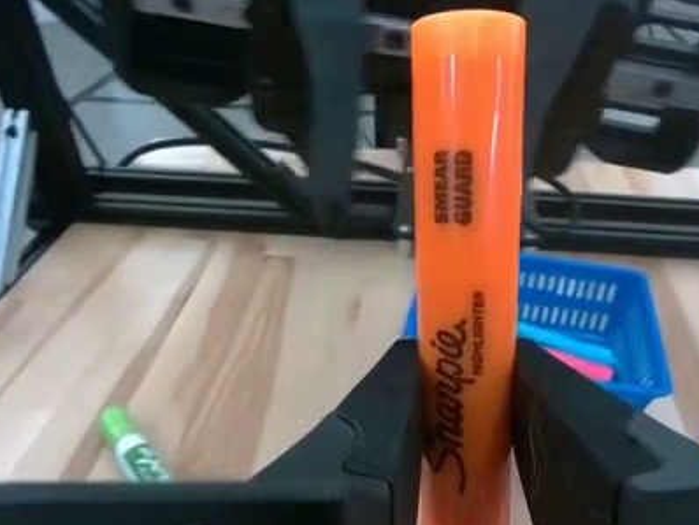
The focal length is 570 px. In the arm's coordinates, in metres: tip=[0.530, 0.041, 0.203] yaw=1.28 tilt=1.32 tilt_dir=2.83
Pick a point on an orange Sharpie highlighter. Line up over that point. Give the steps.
Orange Sharpie highlighter: pixel (464, 206)
Where the gripper would land: (465, 358)
Gap right in the image ≈ -0.005 m
Gap up in the image ≈ -0.004 m
Image right, in the arm's axes = (cos(yaw), sin(yaw)) = (cos(1.28), sin(1.28)) = (0.287, 0.958)
Image up, in the arm's axes = (-sin(yaw), cos(yaw)) = (-0.958, 0.287)
Move = gap right × image right + gap up × image up = -0.005 × (0.287, 0.958) + (-0.004) × (-0.958, 0.287) = (0.002, -0.006) m
New position = tip + move = (0.530, 0.041) + (0.002, -0.006) = (0.532, 0.035) m
Distance to move = √(0.002² + (-0.006)²) = 0.006 m
Lined up before moving (within 0.02 m)? 0.006 < 0.02, so yes
